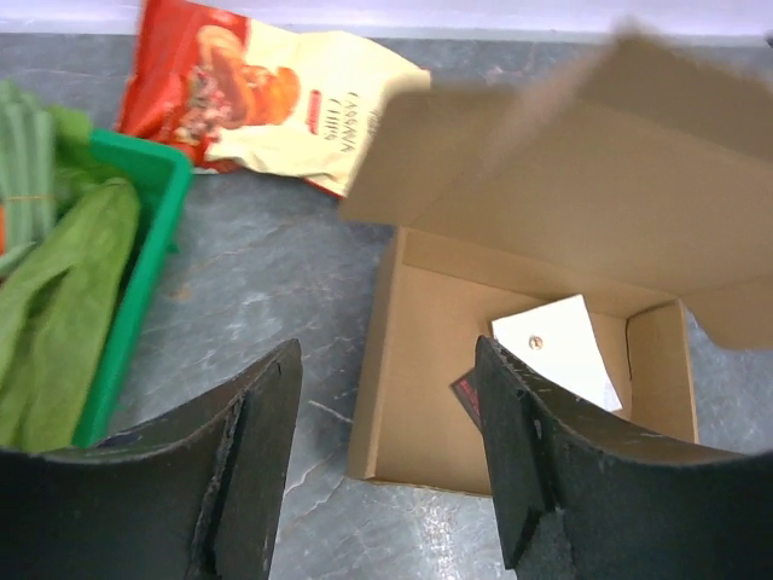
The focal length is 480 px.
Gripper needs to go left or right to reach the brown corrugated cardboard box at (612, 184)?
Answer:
Right
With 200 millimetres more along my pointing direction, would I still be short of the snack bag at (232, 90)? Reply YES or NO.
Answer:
YES
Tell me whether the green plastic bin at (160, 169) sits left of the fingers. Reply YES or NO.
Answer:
YES
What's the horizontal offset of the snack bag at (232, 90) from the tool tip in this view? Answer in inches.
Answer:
5.1 inches to the left
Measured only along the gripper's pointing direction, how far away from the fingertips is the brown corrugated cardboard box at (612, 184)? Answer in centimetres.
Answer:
13.1 centimetres
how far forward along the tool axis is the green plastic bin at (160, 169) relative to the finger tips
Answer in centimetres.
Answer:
22.0 centimetres
